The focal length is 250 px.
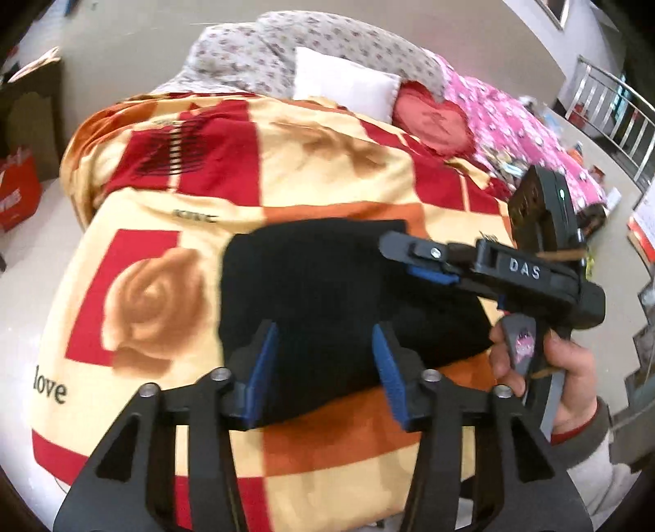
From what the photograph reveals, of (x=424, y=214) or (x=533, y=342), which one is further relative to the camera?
(x=424, y=214)

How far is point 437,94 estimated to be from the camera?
87.6 cm

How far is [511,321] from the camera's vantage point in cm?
14.1

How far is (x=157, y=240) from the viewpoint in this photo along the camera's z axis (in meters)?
0.224

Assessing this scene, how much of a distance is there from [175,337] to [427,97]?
1211mm

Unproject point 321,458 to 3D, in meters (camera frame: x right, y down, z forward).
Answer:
(-0.002, 0.141, 0.148)

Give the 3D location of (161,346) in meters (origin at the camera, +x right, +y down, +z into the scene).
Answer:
(-0.132, 0.064, 0.166)

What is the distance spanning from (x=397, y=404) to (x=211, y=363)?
151 mm

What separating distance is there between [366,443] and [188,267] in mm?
222

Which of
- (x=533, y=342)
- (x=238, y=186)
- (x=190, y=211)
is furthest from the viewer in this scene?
(x=238, y=186)

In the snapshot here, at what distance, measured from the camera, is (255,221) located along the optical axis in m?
0.263

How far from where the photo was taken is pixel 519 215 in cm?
17.1

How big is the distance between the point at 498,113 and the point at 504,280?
57.53 inches

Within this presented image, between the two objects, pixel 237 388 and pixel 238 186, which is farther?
pixel 238 186

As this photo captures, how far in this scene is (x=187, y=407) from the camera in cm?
6.5

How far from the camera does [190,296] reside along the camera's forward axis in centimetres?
20.1

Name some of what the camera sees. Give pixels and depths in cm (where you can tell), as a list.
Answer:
- black pants (328, 295)
- pink cover (512, 127): 86.9 cm
- red bag (16, 188)
- floral quilt (287, 45)
- white pillow (344, 88): 69.7 cm

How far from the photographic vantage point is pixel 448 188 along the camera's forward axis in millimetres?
414
